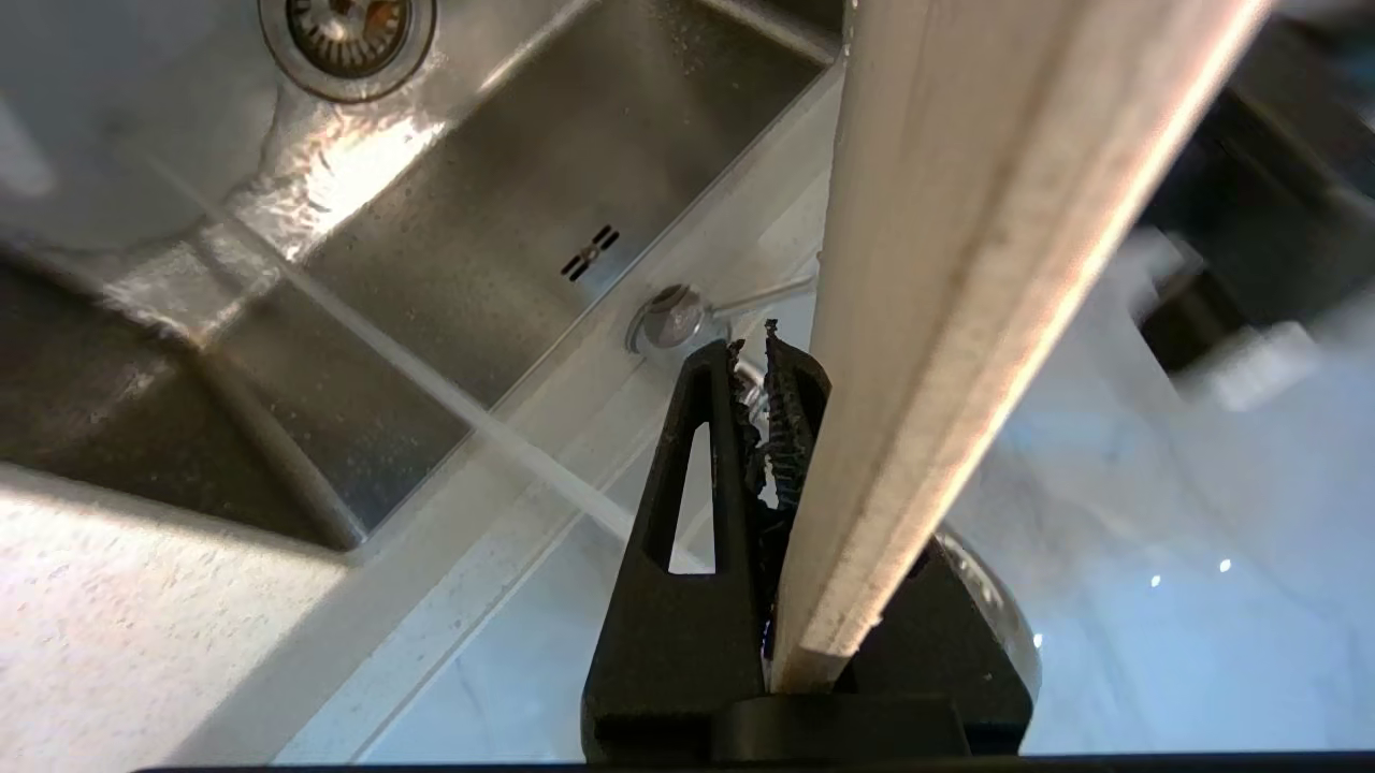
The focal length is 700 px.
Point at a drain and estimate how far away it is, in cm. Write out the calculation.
Location: (350, 44)
Edges: (272, 50), (425, 50)
Span in the image = 425 - 272 = 153 px
True span ≈ 10.1 cm
Depth = focal length * true span / span in the image = 700 * 10.1 / 153 = 46.2 cm
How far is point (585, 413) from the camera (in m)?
0.552
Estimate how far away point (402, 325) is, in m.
0.487
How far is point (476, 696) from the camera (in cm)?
50.1
